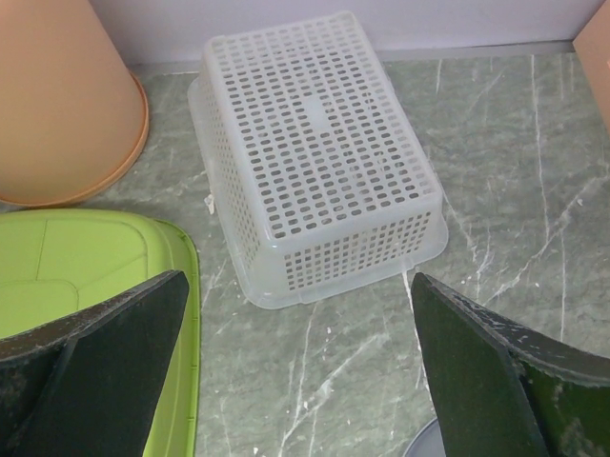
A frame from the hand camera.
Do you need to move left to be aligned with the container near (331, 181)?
no
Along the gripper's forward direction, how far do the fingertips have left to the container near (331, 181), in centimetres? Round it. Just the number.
23
